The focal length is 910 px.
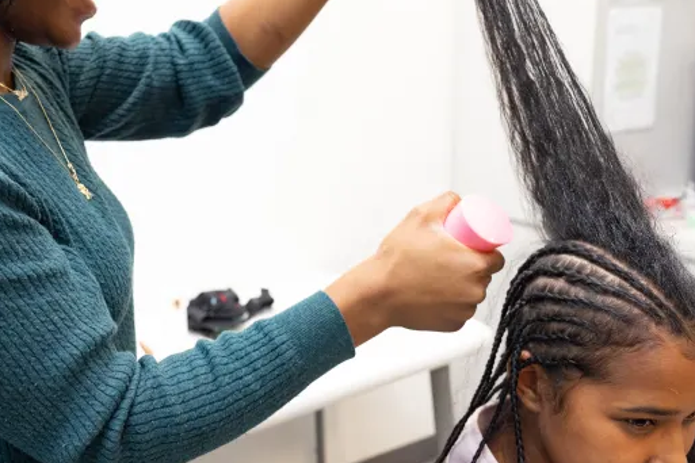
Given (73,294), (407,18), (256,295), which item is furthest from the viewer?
(407,18)

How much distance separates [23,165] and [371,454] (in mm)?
2083

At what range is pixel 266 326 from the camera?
2.52ft

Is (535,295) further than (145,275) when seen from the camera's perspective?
No

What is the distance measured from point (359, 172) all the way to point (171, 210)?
567mm

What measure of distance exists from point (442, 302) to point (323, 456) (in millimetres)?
1846

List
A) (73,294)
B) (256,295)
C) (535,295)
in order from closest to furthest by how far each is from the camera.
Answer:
(73,294)
(535,295)
(256,295)

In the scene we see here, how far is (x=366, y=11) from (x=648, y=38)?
0.70 metres

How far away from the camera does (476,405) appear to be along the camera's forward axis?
1.05 m

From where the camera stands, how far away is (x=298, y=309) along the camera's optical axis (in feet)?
2.53

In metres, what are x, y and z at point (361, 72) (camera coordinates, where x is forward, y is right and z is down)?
(2.37, 0.03, -0.41)

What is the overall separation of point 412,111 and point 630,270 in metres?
1.62

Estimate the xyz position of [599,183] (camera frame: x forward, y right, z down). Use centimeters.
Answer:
(97, 26, -5)

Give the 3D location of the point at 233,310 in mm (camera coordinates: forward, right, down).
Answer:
(1809, -228, 158)

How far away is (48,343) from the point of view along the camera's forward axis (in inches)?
26.8

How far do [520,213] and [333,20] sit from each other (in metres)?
0.68

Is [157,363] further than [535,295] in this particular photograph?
No

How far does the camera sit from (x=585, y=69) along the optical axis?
2271mm

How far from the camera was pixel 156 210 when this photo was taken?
2.06 m

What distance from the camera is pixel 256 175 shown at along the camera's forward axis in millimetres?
2226

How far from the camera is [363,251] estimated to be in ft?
8.20

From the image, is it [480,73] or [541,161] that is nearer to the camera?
[541,161]

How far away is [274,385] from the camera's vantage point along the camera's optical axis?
750 mm
